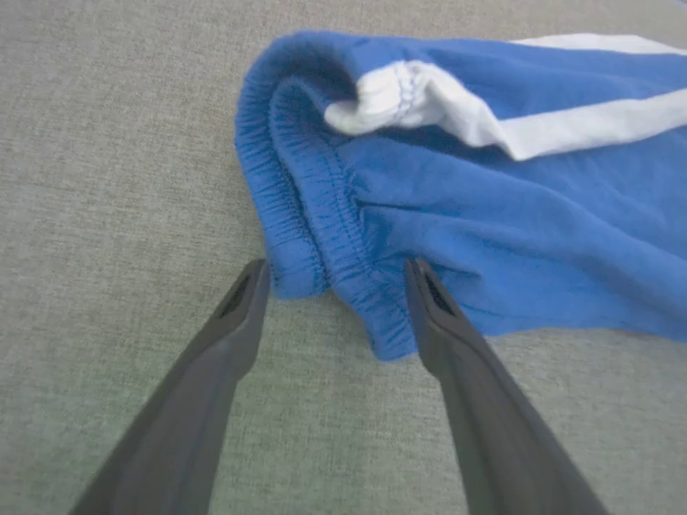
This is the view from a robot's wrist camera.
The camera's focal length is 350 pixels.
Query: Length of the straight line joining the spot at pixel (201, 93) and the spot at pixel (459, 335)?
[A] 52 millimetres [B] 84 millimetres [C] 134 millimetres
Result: [C] 134 millimetres
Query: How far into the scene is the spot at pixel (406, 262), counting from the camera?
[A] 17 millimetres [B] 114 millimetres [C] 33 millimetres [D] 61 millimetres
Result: [B] 114 millimetres
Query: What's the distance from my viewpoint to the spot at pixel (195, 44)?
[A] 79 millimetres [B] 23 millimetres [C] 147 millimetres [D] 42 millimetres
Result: [C] 147 millimetres
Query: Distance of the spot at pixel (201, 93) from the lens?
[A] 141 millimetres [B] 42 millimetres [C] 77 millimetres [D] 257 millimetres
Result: [A] 141 millimetres
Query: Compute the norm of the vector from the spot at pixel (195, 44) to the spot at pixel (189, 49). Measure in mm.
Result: 4 millimetres
